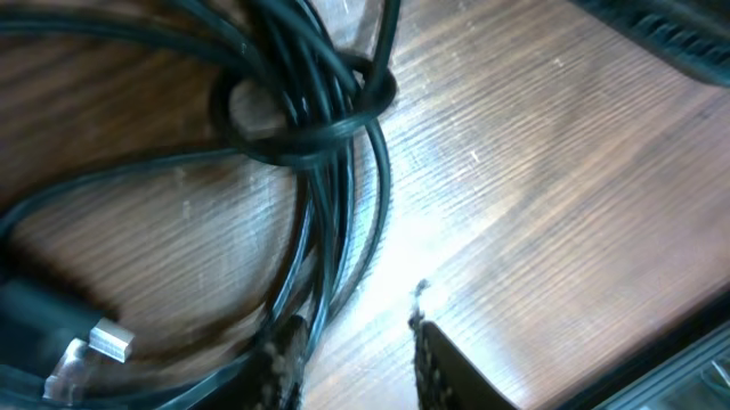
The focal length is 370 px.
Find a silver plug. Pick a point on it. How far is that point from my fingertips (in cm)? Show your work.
Where the fingertips would meet: pixel (362, 337), depth ~ 9.5 cm
Silver plug: pixel (100, 339), depth ~ 11.4 cm
Ahead = object depth - fingertip depth = 11.4 - 9.5 = 1.9 cm
Right of the fingertips ~ -8.2 cm
Down from the fingertips ~ 0.8 cm
Straight-line distance = sqrt(ahead**2 + right**2 + down**2) = sqrt(1.9**2 + (-8.2)**2 + 0.8**2) = 8.5 cm
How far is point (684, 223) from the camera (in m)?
0.22
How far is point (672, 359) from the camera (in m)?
0.31
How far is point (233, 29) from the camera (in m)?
0.09
